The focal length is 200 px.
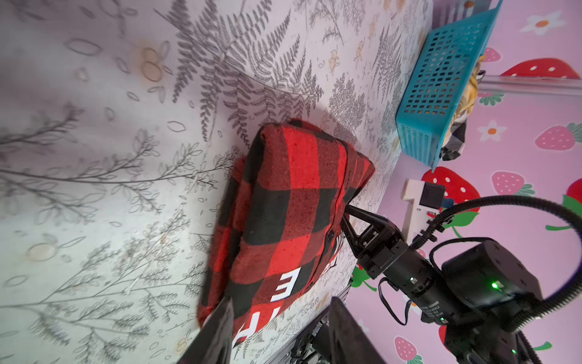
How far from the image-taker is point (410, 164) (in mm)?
686

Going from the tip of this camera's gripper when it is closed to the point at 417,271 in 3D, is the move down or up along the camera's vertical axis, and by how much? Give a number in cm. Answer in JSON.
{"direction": "down", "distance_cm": 5.0}

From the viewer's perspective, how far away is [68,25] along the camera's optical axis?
0.255 ft

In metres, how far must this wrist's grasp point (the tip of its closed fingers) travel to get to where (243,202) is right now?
0.072

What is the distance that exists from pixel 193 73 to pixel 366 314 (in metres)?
0.873

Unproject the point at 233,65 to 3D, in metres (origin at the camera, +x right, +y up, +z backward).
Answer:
(-0.033, 0.076, -0.132)

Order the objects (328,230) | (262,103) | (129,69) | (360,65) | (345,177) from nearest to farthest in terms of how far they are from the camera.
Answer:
(129,69) < (262,103) < (345,177) < (328,230) < (360,65)

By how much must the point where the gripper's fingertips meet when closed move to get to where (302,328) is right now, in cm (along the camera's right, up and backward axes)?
(4.5, -24.2, -36.5)

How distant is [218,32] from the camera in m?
0.119

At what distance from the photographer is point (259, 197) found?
0.135 metres

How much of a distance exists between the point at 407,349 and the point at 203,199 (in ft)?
2.794

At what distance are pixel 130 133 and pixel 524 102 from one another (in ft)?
2.899

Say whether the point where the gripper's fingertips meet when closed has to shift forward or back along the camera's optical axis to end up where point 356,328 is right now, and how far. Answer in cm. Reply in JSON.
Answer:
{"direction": "back", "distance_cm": 2.2}

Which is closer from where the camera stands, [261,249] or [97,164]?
[97,164]

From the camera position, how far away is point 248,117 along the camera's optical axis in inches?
6.12

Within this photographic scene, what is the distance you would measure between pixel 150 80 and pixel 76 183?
5.7 cm

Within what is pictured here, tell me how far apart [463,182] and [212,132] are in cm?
75.9

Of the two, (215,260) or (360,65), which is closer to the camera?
(215,260)

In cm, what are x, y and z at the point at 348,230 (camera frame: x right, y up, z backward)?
(9.7, -5.9, -30.5)

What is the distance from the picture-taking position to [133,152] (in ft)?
0.351

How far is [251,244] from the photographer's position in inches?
5.59

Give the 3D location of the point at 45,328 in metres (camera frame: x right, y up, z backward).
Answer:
(-0.121, -0.066, -0.103)

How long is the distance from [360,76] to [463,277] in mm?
260

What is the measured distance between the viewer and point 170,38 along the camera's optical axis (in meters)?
0.103

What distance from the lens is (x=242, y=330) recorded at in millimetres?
183

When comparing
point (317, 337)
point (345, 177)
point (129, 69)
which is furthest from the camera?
point (317, 337)

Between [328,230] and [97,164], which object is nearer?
[97,164]
